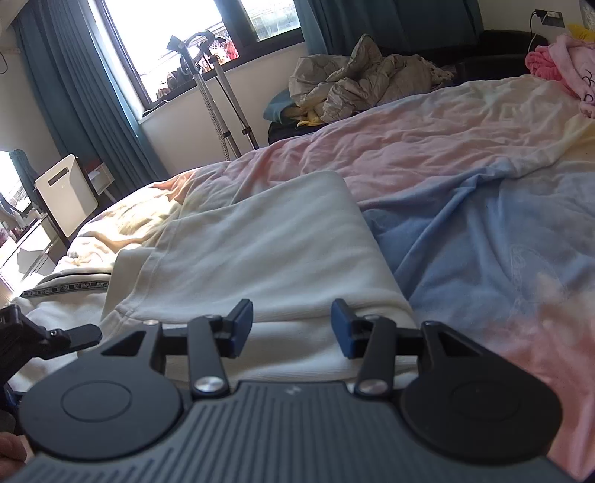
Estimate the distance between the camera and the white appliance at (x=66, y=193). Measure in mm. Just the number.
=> 1051
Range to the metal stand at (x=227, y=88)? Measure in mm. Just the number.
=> 1153
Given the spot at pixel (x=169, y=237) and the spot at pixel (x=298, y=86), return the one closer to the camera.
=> spot at pixel (x=169, y=237)
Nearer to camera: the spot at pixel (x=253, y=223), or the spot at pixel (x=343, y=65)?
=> spot at pixel (x=253, y=223)
